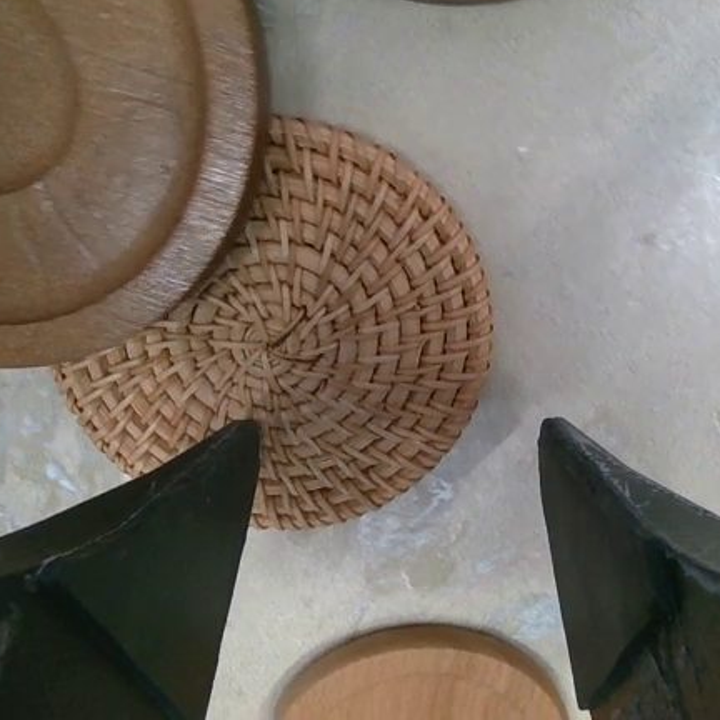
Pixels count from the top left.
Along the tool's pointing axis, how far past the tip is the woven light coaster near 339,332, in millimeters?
about 15 mm

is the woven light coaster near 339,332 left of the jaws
yes

